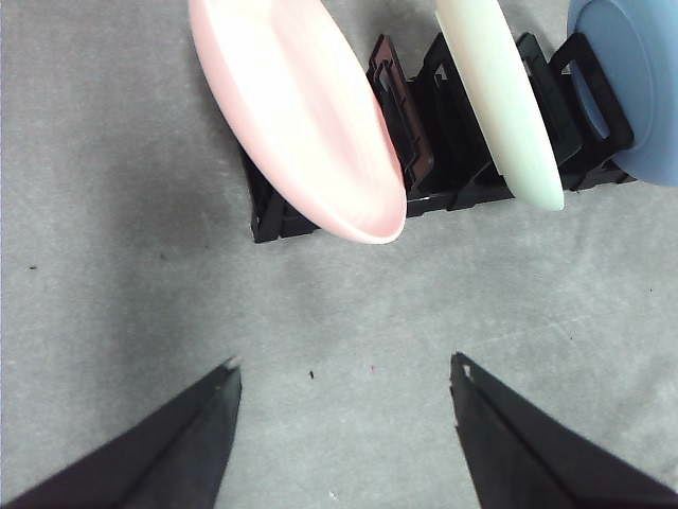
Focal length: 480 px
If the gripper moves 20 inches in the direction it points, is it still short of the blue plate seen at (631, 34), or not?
no
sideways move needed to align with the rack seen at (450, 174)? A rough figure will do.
3 inches right
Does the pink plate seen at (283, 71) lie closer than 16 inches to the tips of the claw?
yes
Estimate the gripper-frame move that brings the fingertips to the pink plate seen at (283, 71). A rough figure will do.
1 inch left, 3 inches up, 7 inches forward
